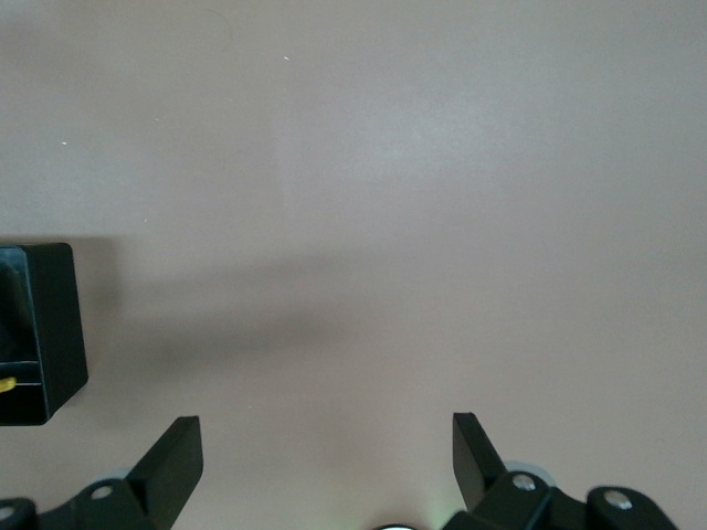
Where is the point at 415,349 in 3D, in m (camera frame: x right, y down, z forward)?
(0.089, 0.124, 0.638)

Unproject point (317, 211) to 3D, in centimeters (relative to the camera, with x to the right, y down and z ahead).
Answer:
(-5.5, -7.8, 60.5)

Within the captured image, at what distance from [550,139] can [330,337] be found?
1.370 feet

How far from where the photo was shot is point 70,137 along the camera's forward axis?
59.0cm

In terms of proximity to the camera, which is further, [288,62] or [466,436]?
[288,62]

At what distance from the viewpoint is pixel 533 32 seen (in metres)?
0.561

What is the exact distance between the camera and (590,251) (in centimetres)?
61.1

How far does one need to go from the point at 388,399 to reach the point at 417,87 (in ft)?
1.483

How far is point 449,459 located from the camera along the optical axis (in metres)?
0.669

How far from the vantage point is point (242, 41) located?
0.567 metres

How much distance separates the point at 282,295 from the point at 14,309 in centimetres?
38.3

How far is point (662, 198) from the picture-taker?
1.957ft

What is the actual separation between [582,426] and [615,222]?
31.7cm

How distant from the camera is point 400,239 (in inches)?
24.03

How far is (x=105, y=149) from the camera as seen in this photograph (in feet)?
1.944

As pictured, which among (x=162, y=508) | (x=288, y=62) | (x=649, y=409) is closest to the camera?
(x=162, y=508)

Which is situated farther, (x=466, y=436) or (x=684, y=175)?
(x=684, y=175)
